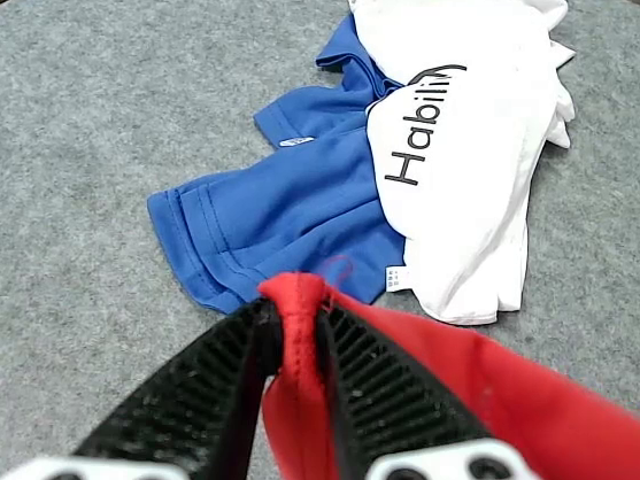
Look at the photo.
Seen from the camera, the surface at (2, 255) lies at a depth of 308 mm.
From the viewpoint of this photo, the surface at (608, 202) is 324 mm away.
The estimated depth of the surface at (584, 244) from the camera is 312 mm.
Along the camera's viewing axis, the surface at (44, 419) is 265 mm out.
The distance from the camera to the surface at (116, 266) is 303 mm.
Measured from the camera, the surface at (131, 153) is 341 mm away.
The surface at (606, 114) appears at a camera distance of 355 mm.
